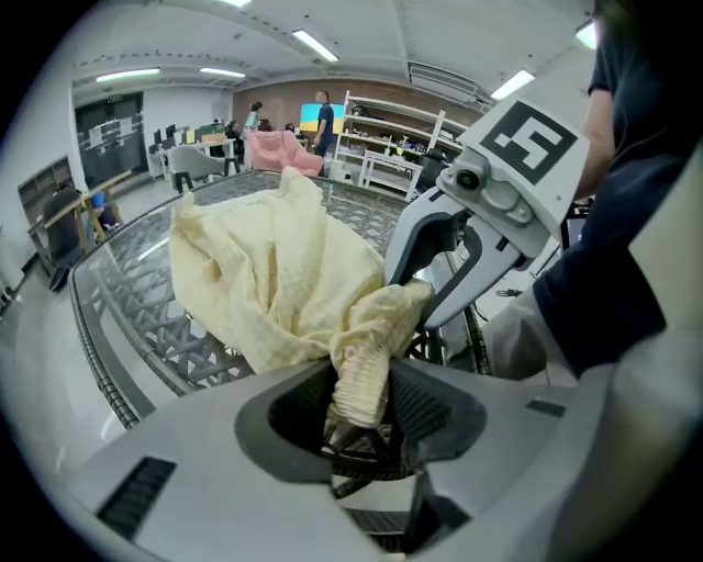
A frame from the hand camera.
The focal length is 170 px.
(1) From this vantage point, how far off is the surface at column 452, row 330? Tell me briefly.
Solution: Looking through the camera, the surface at column 452, row 330 is about 164mm away.
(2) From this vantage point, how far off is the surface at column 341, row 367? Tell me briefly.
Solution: Looking through the camera, the surface at column 341, row 367 is about 92mm away.
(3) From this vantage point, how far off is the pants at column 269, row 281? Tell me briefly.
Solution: Looking through the camera, the pants at column 269, row 281 is about 133mm away.
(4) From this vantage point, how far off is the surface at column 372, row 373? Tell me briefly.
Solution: Looking through the camera, the surface at column 372, row 373 is about 88mm away.
